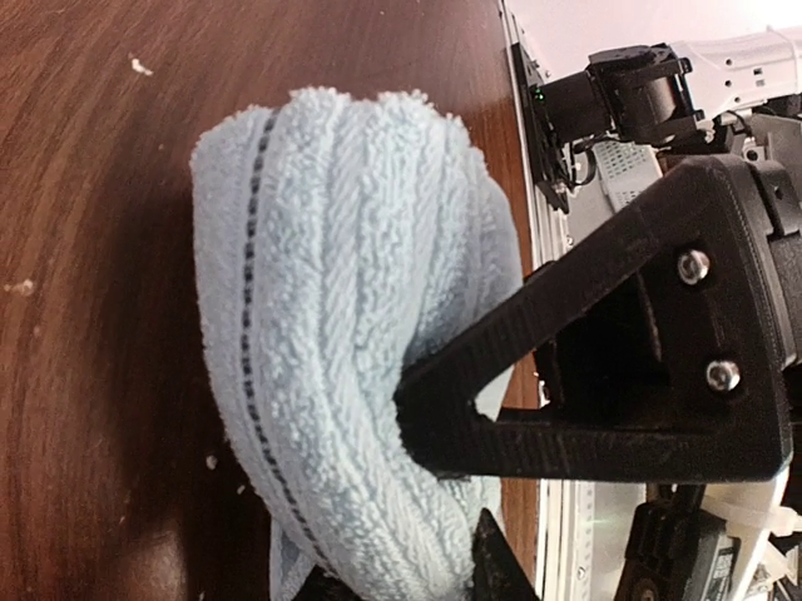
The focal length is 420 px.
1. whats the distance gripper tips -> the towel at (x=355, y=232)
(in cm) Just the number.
7.2
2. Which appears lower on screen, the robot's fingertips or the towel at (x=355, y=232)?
the robot's fingertips
